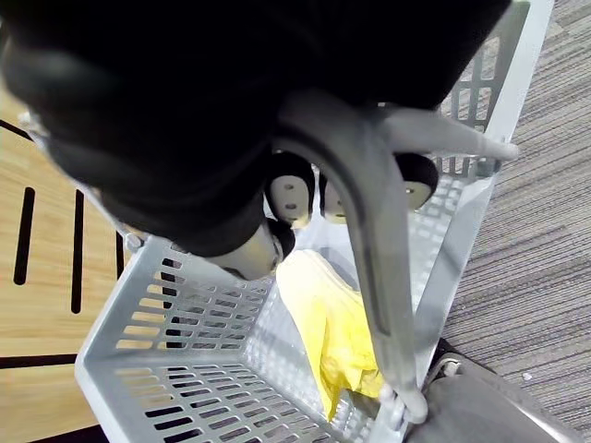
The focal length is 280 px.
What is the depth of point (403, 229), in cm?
6.9
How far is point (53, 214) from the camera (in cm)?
59.2
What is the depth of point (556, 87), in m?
0.54
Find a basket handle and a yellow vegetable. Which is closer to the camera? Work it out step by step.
Basket handle: pixel (323, 131), depth: about 6.3 cm
Yellow vegetable: pixel (327, 311), depth: about 30.3 cm
Comparison: 6.3 < 30.3
Closer: basket handle
